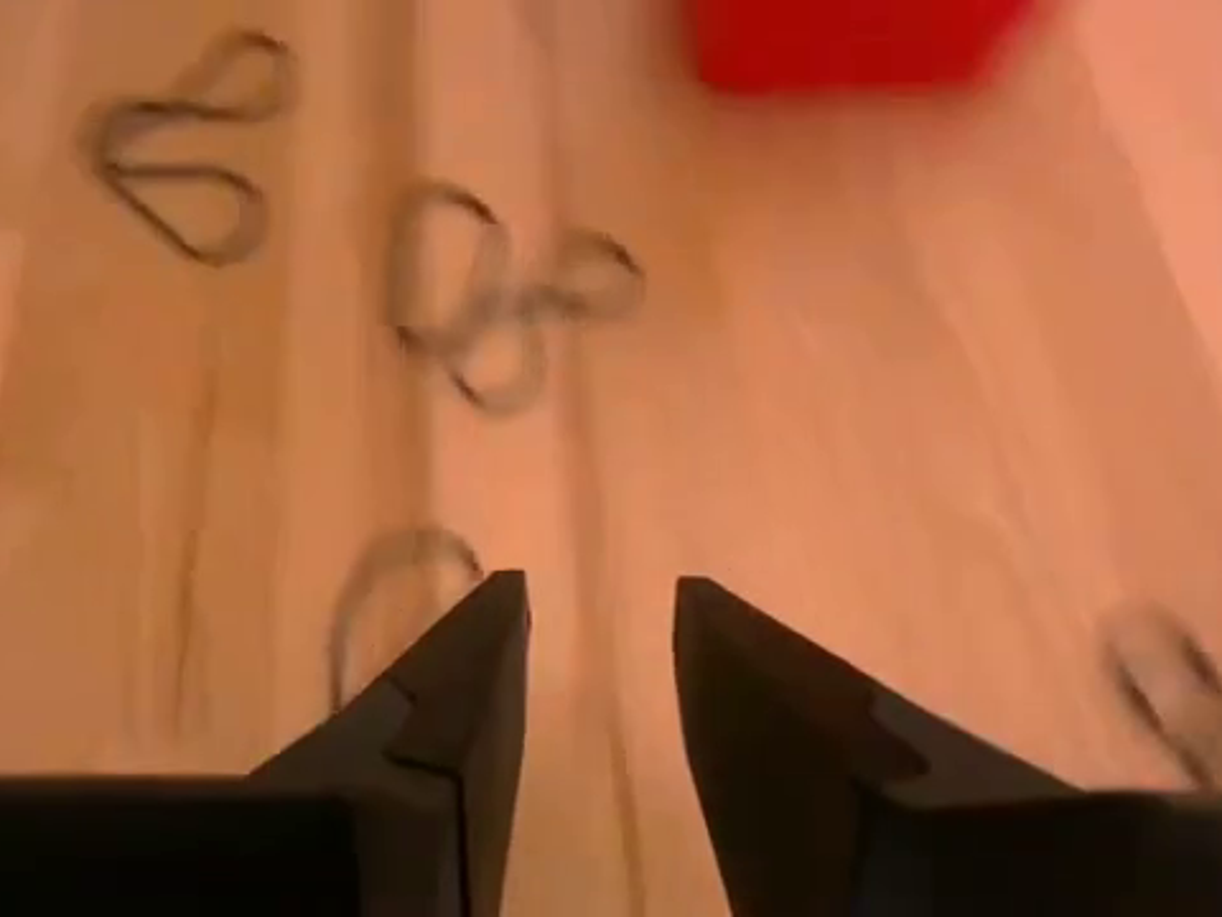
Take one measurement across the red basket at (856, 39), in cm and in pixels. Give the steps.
True size ≈ 10.3 cm
Opposite edges: (688, 48), (1004, 48)
Size in pixels = 1004 - 688 = 316 px
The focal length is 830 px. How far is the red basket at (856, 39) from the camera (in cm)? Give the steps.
Distance = focal length * true size / size in pixels = 830 * 10.3 / 316 = 27.1 cm
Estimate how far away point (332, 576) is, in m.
0.23
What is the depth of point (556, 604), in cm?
22.6
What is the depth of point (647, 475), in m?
0.24
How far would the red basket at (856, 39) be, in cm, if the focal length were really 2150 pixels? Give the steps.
Distance = focal length * true size / size in pixels = 2150 * 10.3 / 316 = 70.1 cm
